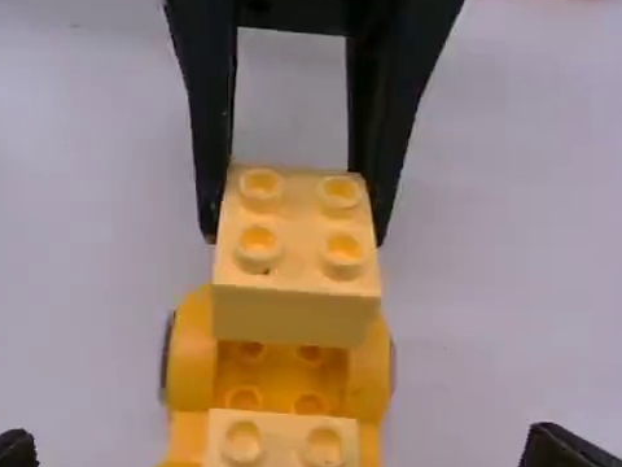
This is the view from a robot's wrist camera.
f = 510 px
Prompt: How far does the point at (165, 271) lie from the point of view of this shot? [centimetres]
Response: 17.5 cm.

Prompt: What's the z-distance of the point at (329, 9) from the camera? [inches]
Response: 6.2 in.

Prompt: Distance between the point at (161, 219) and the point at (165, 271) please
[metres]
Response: 0.025 m.

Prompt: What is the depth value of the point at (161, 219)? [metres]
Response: 0.191 m.

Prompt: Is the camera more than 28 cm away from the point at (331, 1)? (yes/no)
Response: No.

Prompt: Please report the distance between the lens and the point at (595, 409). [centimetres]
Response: 16.2 cm.

